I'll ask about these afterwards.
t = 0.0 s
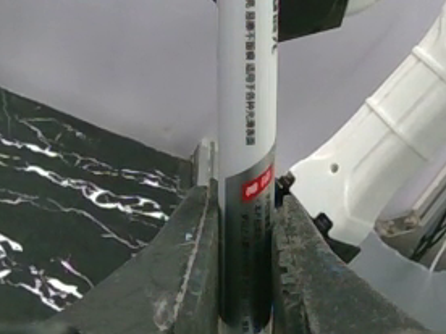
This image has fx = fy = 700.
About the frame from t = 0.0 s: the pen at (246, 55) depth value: 11.5 cm
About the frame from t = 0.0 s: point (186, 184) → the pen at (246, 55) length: 63.4 cm
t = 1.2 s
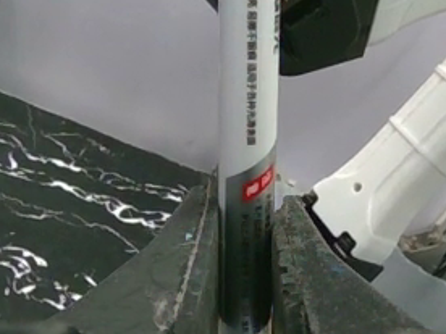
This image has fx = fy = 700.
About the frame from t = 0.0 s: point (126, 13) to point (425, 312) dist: 45.5 cm
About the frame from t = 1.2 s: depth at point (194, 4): 72.4 cm
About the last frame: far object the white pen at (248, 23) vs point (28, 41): point (28, 41)
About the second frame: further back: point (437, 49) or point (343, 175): point (437, 49)
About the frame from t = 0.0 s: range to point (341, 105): 80.5 cm
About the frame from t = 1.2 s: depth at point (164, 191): 72.4 cm
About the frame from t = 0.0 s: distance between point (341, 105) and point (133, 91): 23.9 cm
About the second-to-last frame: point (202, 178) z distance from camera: 77.5 cm
